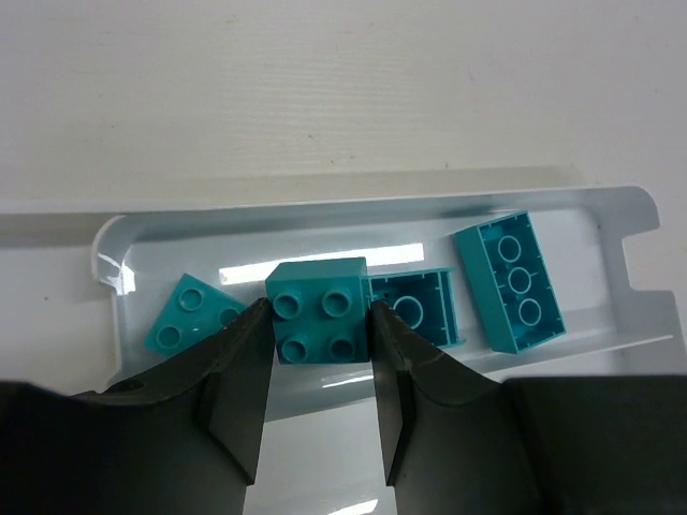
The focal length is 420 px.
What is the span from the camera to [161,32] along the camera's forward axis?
0.194 metres

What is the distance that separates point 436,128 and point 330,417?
0.159 m

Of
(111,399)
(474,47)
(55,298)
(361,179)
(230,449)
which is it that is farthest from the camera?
(474,47)

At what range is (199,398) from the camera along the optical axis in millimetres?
71

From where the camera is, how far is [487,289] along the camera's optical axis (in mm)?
200

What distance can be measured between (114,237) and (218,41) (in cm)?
11.2

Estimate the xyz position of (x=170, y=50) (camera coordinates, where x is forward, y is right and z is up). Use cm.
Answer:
(19.4, -8.2, 9.9)

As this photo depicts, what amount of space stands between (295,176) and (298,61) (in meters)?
0.060

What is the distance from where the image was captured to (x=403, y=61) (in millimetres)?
227

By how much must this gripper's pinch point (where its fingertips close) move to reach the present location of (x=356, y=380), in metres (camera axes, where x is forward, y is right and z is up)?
(0.046, 0.011, -0.038)

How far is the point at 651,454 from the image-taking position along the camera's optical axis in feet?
0.098

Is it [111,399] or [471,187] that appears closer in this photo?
[111,399]

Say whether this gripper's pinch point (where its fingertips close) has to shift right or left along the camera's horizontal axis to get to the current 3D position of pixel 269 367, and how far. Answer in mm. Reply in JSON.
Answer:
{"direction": "left", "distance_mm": 18}

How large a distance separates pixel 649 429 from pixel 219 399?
69 millimetres

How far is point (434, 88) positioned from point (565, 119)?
8.9 cm

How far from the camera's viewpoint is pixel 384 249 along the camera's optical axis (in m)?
0.208

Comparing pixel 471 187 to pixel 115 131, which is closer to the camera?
pixel 115 131

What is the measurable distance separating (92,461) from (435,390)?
0.049 metres

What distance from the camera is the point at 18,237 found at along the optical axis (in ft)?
0.534

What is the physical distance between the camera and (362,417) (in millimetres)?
194

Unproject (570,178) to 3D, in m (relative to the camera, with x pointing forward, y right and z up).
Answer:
(0.249, 0.134, 0.051)

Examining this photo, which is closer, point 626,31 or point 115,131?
point 115,131

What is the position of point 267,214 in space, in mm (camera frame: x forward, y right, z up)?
(168, -31, 20)

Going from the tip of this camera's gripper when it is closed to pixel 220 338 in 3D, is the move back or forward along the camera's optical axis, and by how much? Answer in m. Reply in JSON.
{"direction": "back", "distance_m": 0.045}

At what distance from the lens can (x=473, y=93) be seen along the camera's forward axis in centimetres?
23.7

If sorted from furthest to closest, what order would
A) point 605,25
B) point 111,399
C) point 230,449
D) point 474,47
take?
point 605,25 > point 474,47 > point 230,449 > point 111,399

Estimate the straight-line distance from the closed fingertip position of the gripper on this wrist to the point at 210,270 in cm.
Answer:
6.4
